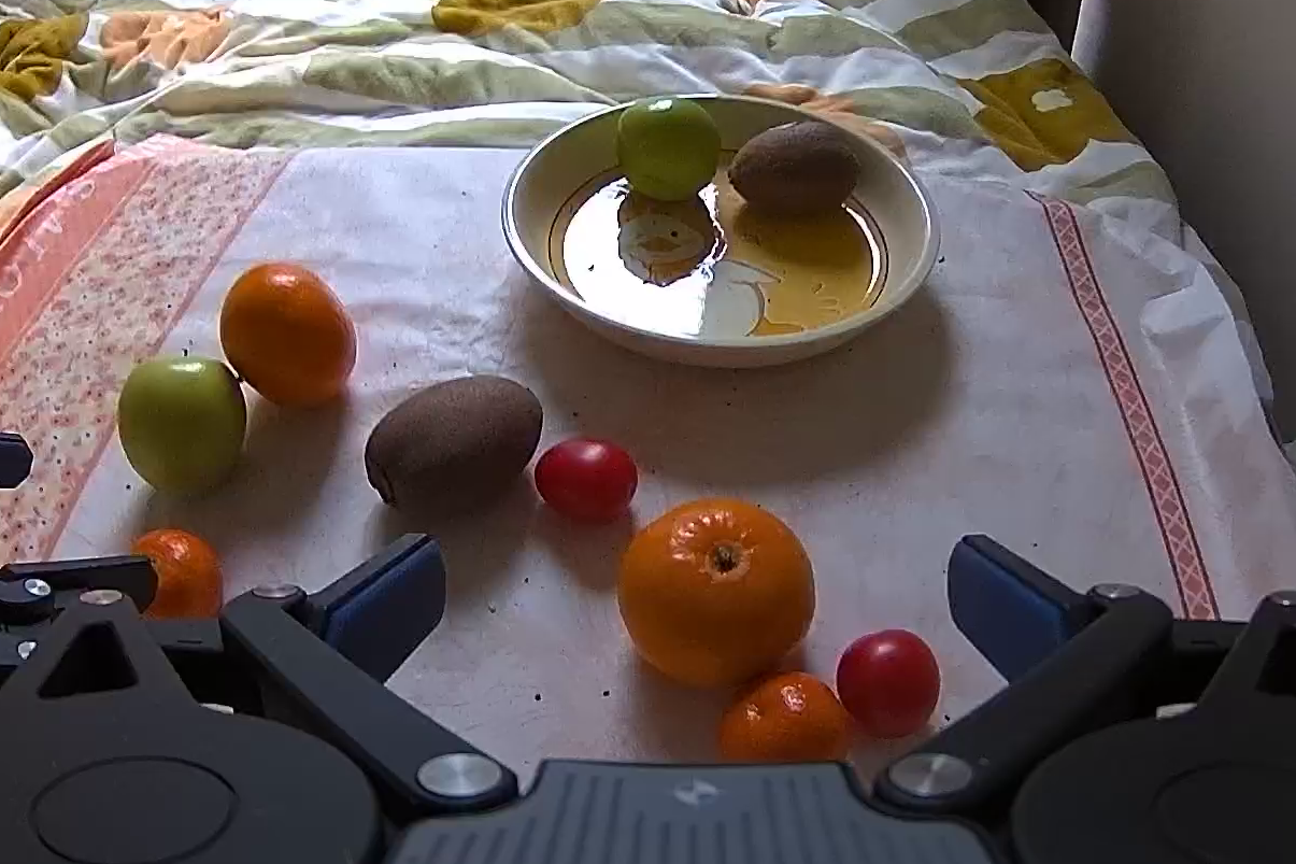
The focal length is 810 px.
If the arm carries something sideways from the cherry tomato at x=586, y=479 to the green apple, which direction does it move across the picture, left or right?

Left.

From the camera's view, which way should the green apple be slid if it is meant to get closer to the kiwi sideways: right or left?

Right.

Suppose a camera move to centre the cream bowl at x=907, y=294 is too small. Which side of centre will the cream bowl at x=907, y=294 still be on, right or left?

Right.

